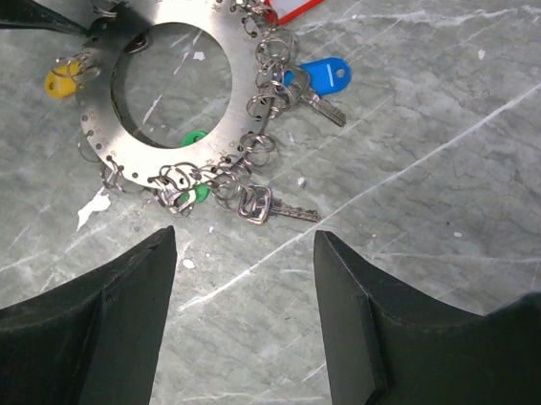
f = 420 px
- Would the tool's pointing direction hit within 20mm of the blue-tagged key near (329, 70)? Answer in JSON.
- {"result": false}
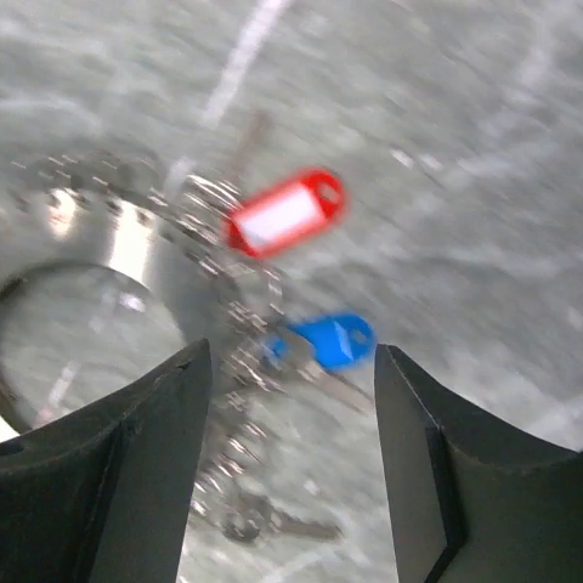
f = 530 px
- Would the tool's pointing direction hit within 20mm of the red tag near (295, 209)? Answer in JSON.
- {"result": true}
